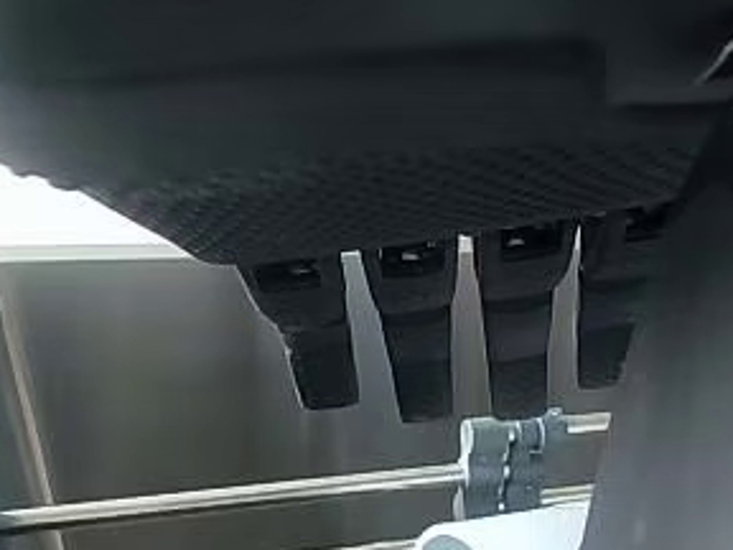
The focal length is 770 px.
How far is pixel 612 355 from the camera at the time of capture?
143mm

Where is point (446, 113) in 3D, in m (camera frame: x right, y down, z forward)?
(0.006, -0.013, 0.063)

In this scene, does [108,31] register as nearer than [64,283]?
Yes

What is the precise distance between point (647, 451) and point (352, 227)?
0.124 ft

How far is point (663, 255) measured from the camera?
2.58 inches

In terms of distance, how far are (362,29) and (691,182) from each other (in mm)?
29

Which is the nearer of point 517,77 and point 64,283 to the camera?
point 517,77

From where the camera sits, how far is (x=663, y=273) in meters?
0.065

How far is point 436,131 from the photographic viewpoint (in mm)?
65

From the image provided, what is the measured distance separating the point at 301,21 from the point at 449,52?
11 mm

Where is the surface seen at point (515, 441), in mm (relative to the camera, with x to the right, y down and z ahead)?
(45, 51, 228)

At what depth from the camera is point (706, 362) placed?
0.194 ft

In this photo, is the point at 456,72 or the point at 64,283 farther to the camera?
the point at 64,283

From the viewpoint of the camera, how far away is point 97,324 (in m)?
0.415

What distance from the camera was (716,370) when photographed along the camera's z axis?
5.8 cm

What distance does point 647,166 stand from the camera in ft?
0.237

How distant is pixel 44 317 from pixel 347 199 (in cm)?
37.0

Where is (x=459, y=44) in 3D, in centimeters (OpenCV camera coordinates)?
(0.7, -1.7, 5.9)

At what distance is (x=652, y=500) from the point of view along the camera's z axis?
6.4 centimetres
